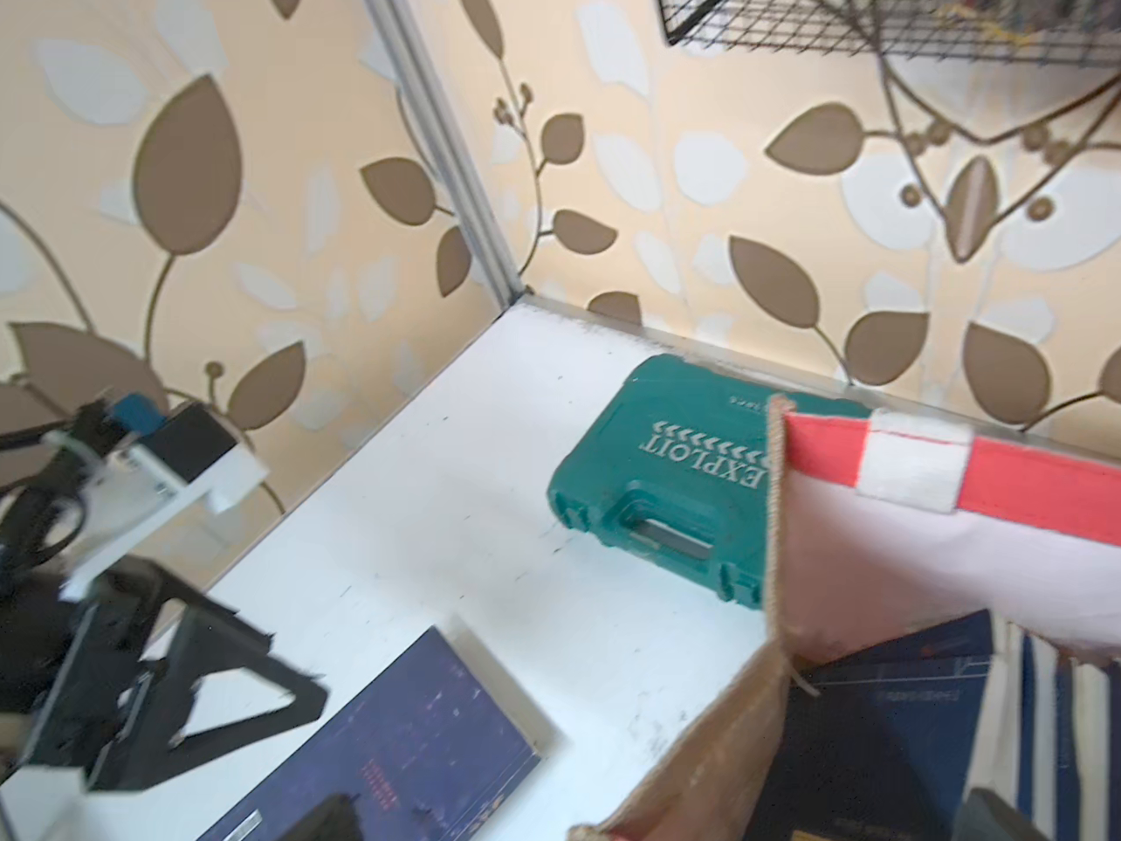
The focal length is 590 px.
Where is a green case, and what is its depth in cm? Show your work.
Pixel: (657, 482)
Edge pixels: (656, 563), (740, 379)
Apparent size = √((740 − 656)² + (563 − 379)²) = 202 px
Real size ≈ 18.6 cm
Distance = focal length × real size / apparent size = 590 × 18.6 / 202 = 54.3 cm
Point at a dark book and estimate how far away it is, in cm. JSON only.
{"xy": [424, 752], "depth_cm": 43.2}
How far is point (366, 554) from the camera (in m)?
0.611
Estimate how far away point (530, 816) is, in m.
0.419
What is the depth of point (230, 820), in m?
0.434
